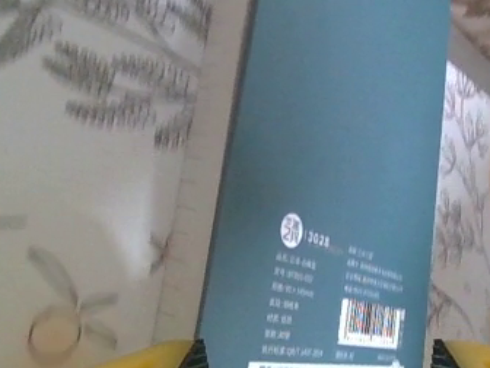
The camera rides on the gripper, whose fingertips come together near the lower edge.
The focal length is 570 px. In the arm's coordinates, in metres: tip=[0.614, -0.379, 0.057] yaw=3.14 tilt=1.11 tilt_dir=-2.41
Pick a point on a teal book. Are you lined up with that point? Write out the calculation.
Teal book: pixel (327, 173)
Spot straight below the gripper: (236, 357)
Error right in the picture ≈ 0.027 m
Error up in the picture ≈ 0.037 m
Picture right, in the arm's axes = (cos(yaw), sin(yaw)) = (cos(3.14), sin(3.14)) = (-1.000, 0.002)
Picture up, in the arm's axes = (-sin(yaw), cos(yaw)) = (-0.002, -1.000)
Move = error right × picture right + error up × picture up = 0.027 × (-1.000, 0.002) + 0.037 × (-0.002, -1.000) = (-0.027, -0.037) m
Goal = tip + move = (0.614, -0.379) + (-0.027, -0.037) = (0.587, -0.416) m
Length of the move = √((-0.027)² + (-0.037)²) = 0.046 m
Lined up (within 0.02 m)? 0.046 ≥ 0.02, so no
